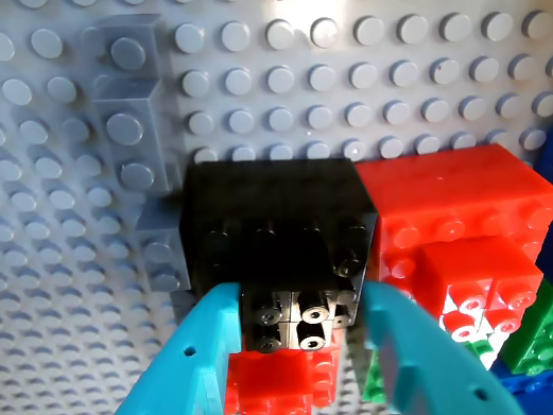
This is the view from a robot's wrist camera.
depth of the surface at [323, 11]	60 mm.
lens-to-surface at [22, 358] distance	103 mm.
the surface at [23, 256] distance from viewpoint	82 mm.
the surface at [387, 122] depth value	73 mm.
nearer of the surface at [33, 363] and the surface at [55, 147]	The surface at [55, 147].
